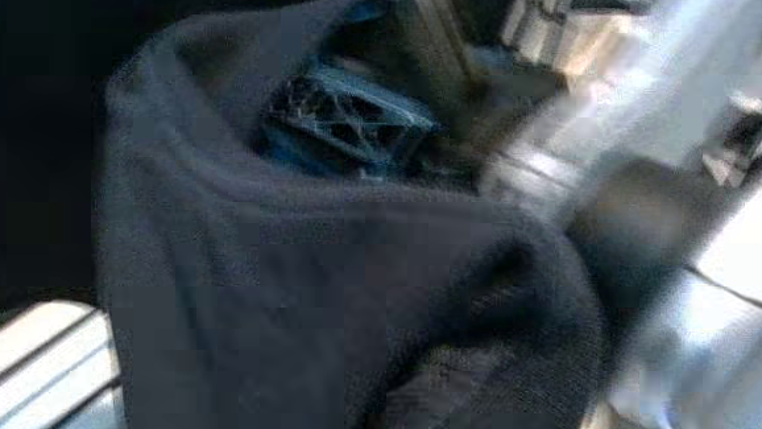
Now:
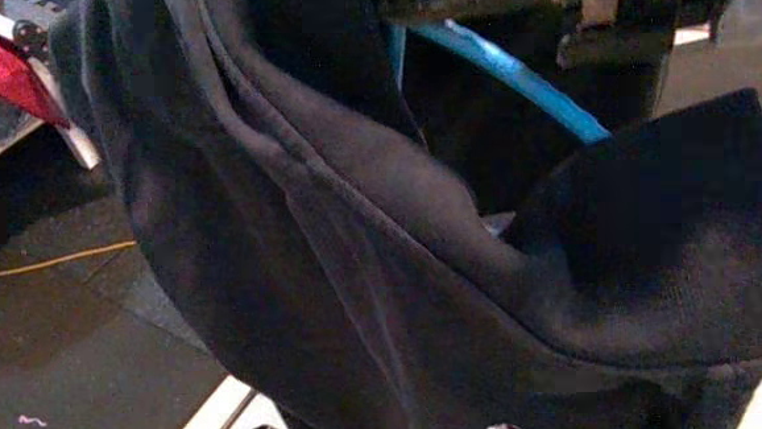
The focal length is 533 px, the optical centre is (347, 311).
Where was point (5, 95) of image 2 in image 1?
out of view
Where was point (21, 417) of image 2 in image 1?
out of view
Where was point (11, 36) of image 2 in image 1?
out of view
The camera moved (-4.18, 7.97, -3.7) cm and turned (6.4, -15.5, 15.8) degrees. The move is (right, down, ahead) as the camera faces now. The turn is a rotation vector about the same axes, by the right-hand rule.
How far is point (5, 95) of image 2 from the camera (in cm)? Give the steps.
In image 1: out of view, so can't triangulate
Depth by eye ≈ 104.9 cm
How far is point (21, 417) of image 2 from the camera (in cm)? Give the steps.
In image 1: out of view, so can't triangulate
Depth by eye ≈ 101.7 cm
